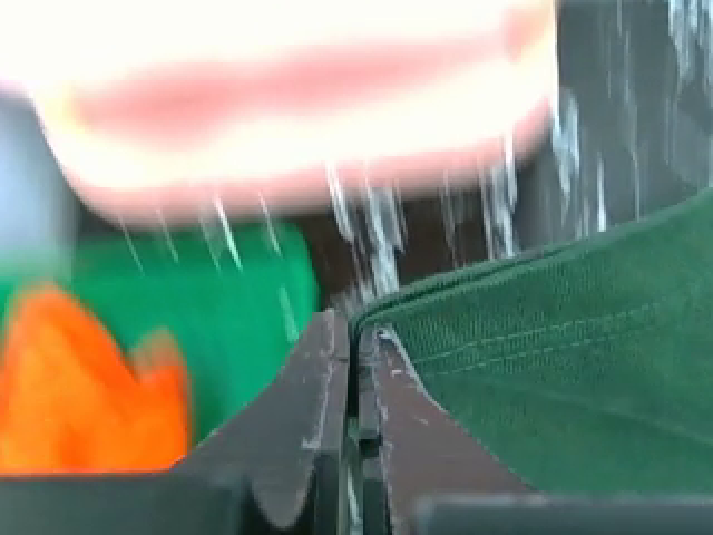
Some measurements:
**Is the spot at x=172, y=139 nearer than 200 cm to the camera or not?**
yes

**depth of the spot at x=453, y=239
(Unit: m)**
About 0.625 m from the camera.

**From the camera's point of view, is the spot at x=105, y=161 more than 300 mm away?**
yes

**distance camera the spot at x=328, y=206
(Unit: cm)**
Close to 64.8 cm.

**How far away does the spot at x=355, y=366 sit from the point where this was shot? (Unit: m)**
It's 0.122 m away.

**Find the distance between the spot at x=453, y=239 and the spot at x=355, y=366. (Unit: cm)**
Roughly 50.9 cm.

